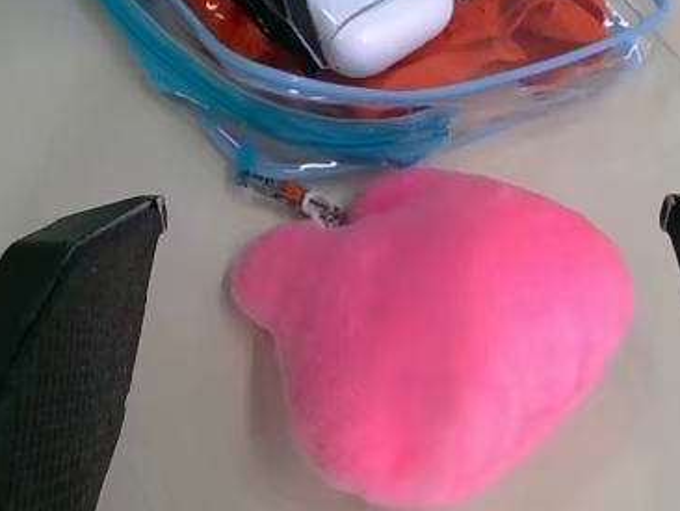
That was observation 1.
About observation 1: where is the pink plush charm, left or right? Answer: right
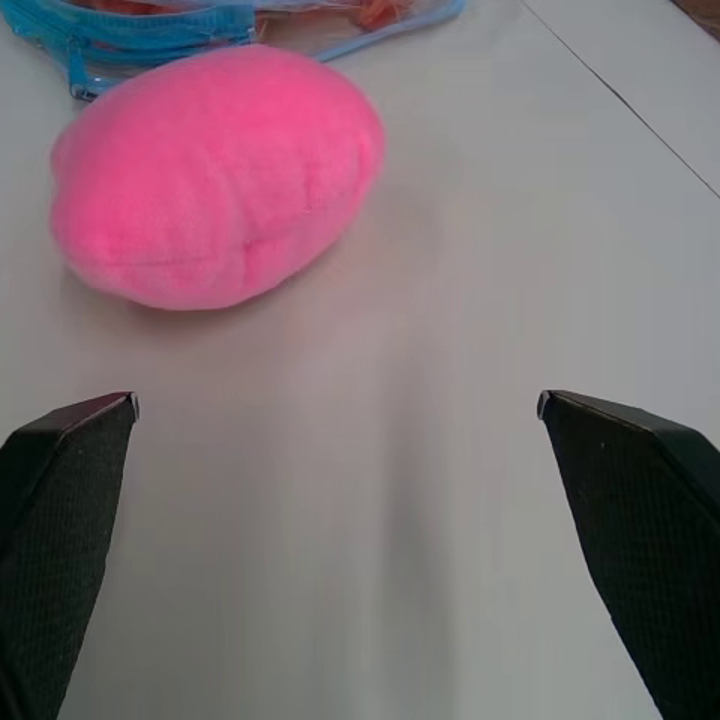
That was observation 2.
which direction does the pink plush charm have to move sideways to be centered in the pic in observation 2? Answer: right
